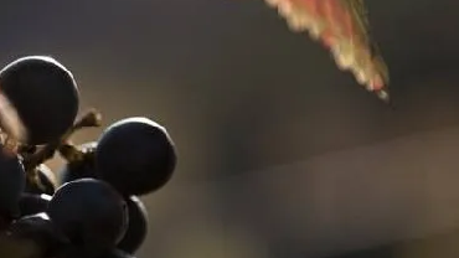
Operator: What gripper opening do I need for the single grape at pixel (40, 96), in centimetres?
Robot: 1.2
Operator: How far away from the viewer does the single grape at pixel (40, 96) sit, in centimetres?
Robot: 43.4
